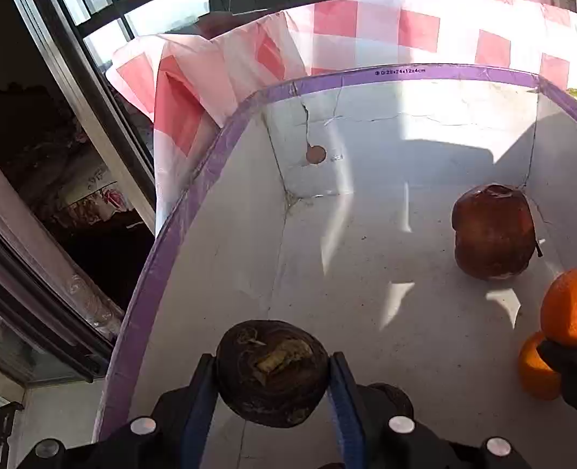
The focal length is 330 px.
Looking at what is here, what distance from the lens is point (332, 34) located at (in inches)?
15.21

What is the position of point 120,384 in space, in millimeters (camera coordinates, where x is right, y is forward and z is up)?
(-63, 104, -54)

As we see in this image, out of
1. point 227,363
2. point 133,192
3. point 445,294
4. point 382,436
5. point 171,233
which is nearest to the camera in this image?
point 382,436

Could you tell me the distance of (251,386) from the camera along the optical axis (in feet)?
0.32

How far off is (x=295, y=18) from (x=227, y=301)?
0.39 meters

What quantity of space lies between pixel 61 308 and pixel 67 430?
1.772ft

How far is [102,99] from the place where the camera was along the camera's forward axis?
0.50 meters

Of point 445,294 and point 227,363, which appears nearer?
point 227,363

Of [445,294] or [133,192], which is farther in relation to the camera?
[133,192]

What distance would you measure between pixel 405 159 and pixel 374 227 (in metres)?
0.07

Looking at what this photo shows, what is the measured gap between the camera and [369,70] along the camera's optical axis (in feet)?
0.78

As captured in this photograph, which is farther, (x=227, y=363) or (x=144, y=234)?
(x=144, y=234)

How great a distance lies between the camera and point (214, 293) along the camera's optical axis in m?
0.18

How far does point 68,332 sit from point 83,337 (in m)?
0.06

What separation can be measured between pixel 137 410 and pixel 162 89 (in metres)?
0.17

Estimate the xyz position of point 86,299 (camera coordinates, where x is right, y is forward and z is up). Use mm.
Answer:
(-709, 1007, -207)

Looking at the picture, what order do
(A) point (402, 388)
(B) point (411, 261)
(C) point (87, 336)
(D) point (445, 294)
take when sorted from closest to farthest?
(A) point (402, 388) < (D) point (445, 294) < (B) point (411, 261) < (C) point (87, 336)

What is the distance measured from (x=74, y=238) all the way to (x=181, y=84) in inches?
65.73

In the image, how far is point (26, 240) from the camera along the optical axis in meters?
0.80

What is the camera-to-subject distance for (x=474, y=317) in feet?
0.64

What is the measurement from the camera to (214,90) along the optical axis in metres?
0.21

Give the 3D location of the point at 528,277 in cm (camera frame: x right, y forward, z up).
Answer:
(17.9, 20.1, -2.5)

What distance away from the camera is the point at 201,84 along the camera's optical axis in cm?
19.9
